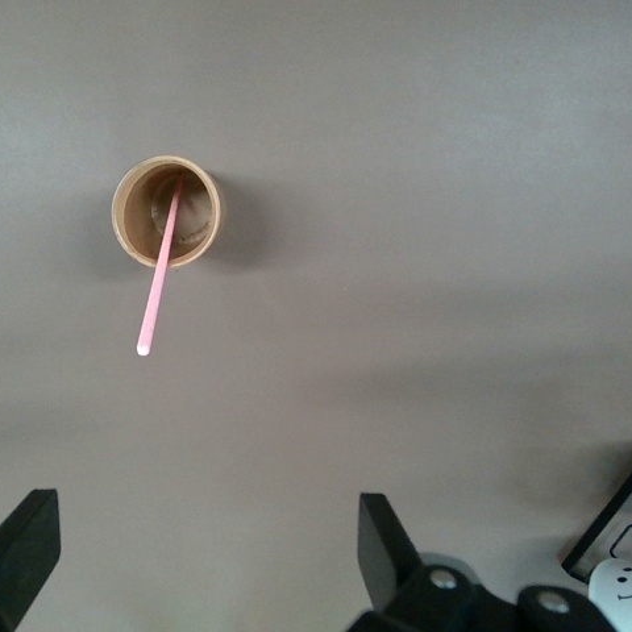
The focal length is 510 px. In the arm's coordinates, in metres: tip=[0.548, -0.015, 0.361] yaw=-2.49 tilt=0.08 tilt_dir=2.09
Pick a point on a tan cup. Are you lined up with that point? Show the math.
Tan cup: at (140, 191)
Spot straight below the gripper: (236, 306)
Error right in the image: about -0.076 m
Error up in the image: about 0.110 m
Image right, in the arm's axes = (cos(yaw), sin(yaw)) = (cos(-2.49), sin(-2.49)) = (-0.795, -0.606)
Image up, in the arm's axes = (-sin(yaw), cos(yaw)) = (0.606, -0.795)
Move = error right * image right + error up * image up = -0.076 * (-0.795, -0.606) + 0.110 * (0.606, -0.795) = (0.127, -0.041) m
Goal = tip + move = (0.548, -0.015) + (0.127, -0.041) = (0.675, -0.056) m
Distance to move = sqrt(0.127^2 + (-0.041)^2) = 0.133 m
Lined up (within 0.02 m)? 0.133 >= 0.02, so no
